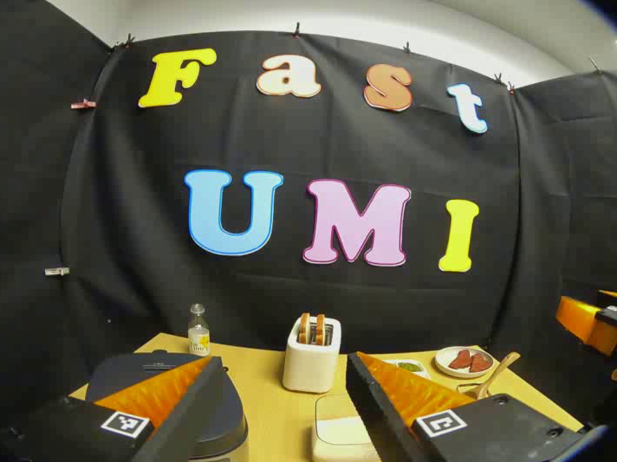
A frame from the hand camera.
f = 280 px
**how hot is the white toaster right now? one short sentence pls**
I can't tell the toaster's temperature from a photo.

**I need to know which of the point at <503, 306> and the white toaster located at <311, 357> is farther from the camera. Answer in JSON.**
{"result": "point at <503, 306>"}

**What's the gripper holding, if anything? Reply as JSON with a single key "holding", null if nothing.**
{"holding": null}

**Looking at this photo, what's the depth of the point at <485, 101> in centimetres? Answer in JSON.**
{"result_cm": 86.8}

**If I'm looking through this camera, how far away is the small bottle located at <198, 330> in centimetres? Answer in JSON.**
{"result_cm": 68.2}

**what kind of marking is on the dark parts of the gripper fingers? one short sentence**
They carry black-and-white square fiducial-style tags.

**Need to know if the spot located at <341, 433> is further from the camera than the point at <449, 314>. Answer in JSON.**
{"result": false}

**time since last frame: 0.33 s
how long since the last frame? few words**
0.33 s

